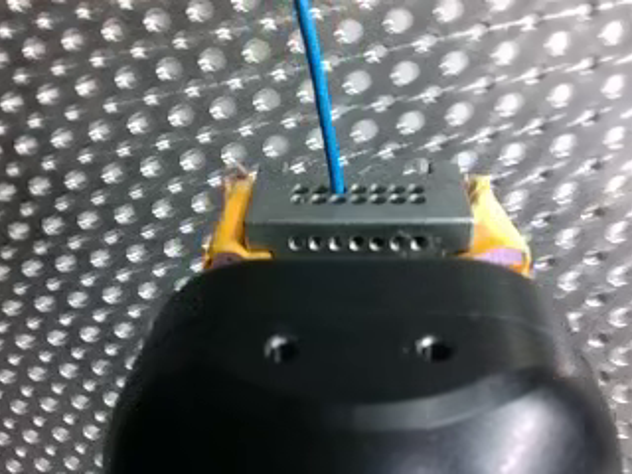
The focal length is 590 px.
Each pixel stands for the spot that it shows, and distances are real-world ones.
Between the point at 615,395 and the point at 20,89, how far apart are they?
1.017ft

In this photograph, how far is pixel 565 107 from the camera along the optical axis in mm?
236

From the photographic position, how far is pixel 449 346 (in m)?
0.074

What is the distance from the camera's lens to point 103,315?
31.1 centimetres

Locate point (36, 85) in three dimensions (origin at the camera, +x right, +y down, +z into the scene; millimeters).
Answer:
(-127, -69, 277)

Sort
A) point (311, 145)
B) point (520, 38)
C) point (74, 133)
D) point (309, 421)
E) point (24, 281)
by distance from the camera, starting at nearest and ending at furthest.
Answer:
point (309, 421) < point (520, 38) < point (311, 145) < point (74, 133) < point (24, 281)

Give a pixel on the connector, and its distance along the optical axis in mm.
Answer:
(360, 202), 118 mm

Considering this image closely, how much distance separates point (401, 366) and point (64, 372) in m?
0.301

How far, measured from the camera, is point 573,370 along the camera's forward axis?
0.246ft

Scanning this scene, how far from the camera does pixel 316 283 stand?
3.38 inches

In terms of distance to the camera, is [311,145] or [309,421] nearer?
[309,421]

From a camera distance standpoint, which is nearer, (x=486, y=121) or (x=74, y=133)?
(x=486, y=121)

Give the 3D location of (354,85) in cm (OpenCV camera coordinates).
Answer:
(1.6, -6.4, 24.9)

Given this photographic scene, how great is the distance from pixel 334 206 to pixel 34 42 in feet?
0.706

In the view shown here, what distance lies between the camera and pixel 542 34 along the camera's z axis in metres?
0.229

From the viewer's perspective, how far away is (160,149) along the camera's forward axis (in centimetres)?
27.5

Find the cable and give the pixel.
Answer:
(318, 89)

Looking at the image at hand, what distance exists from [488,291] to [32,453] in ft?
1.153

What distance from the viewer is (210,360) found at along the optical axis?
7.5cm
